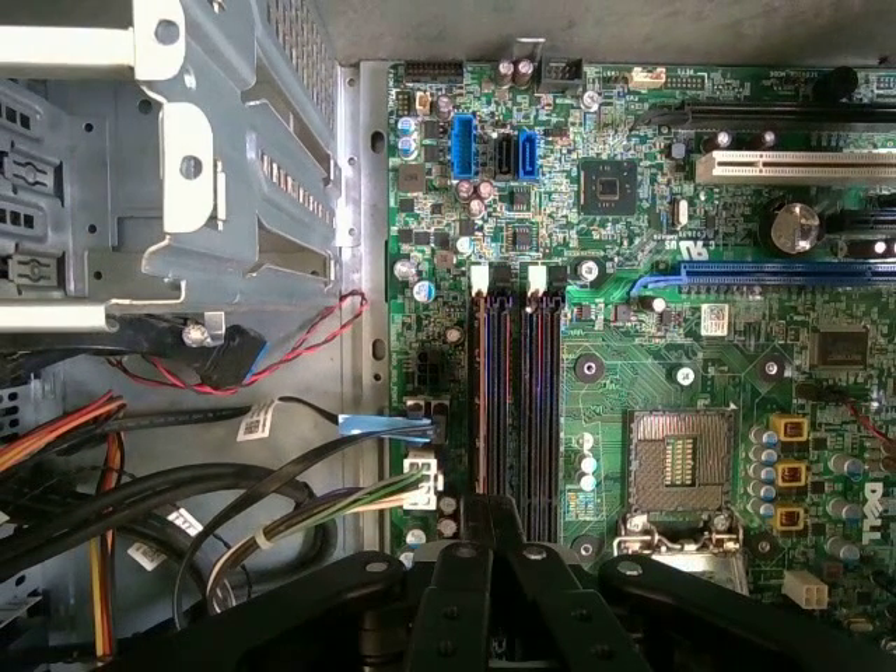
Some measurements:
From this photo, how wide is the empty processor socket at (679, 469) in centimeters? Answer in JSON. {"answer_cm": 4.1}
Report the depth value at the ram at (485, 405). Measure in centimeters. Answer in JSON. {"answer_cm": 21.2}
What is the distance between the camera and the empty processor socket at (679, 469) in centimeters? Answer in JSON. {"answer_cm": 22.6}
